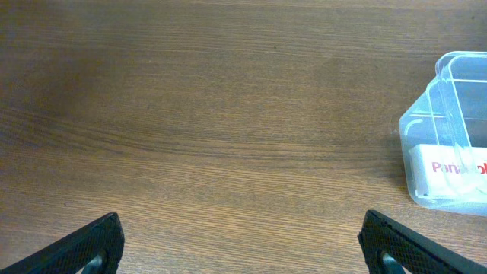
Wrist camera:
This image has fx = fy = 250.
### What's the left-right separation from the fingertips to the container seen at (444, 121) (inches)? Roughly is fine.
right 7

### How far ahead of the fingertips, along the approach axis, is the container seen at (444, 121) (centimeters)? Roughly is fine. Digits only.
14

